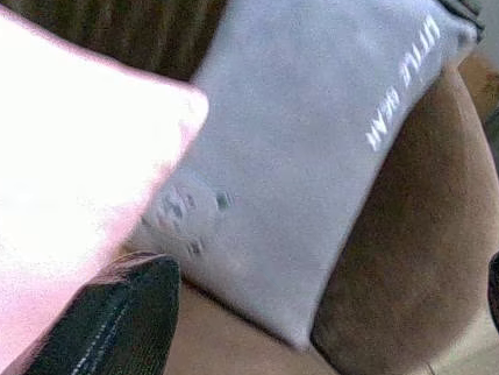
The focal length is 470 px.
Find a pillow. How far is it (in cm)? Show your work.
Pixel: (329, 42)
Opposite edges: (195, 74), (376, 173)
Span in the image = √((376 − 195)² + (173 − 74)²) = 206 px
True span ≈ 22.3 cm
Depth = focal length × true span / span in the image = 470 × 22.3 / 206 = 50.9 cm
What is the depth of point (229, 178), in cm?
46.7
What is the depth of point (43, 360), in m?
0.062
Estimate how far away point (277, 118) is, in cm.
47.0
